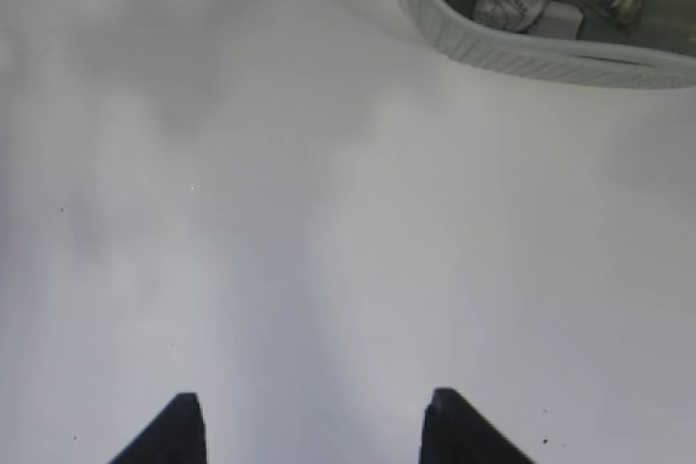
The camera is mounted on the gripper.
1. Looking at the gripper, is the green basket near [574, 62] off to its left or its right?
right
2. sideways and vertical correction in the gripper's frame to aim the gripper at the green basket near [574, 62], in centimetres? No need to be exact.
right: 9 cm, up: 5 cm
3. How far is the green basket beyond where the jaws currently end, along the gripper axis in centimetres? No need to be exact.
approximately 12 cm
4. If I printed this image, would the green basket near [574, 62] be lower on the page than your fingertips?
no
